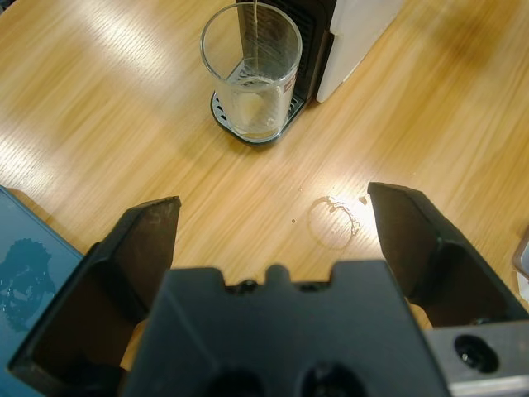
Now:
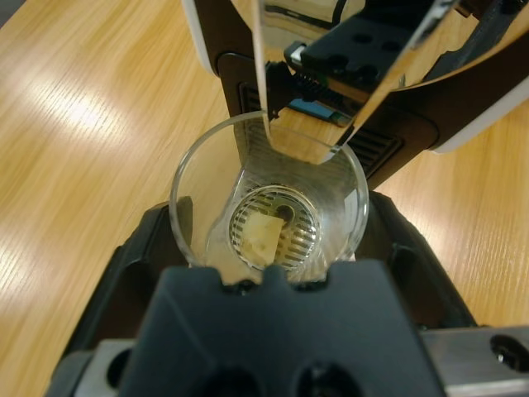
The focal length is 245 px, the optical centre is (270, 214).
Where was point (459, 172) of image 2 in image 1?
[399, 107]
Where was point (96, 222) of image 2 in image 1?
[138, 77]
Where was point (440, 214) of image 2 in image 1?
[373, 131]
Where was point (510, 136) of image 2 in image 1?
[451, 93]
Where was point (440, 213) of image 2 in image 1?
[374, 131]
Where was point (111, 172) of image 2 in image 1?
[155, 48]
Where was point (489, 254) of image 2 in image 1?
[399, 166]
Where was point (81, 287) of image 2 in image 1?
[121, 115]
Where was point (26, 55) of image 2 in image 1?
out of view
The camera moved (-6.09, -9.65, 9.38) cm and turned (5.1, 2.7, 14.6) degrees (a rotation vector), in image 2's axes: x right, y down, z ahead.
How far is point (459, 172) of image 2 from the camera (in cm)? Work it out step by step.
In image 1: (399, 107)
Lens distortion: small
Corrected for the turn = (399, 107) rotated by (-5.1, -2.7, -14.6) degrees = (354, 108)
Parallax in x = 354 - 459 = -105 px
Pixels from centre = 354 - 270 = 84 px
Depth = (focal length × move right - pixels from centre × move ahead) / parallax = (245 × (-6.09) - 84 × 9.38) / (-105) = (-1492.05 - 787.92) / (-105) = -2279.97 / (-105) = 21.7 cm
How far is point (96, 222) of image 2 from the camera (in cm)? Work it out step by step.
In image 1: (138, 77)
Lens distortion: small
Corrected for the turn = (138, 77) rotated by (-5.1, -2.7, -14.6) degrees = (101, 139)
Parallax in y = 139 - 222 = -83 px
Pixels from centre = 139 - 214 = -75 px
Depth = (focal length × move down - pixels from centre × move ahead) / parallax = (245 × (-9.65) - (-75) × 9.38) / (-83) = (-2364.25 - (-703.5)) / (-83) = -1660.75 / (-83) = 20.0 cm
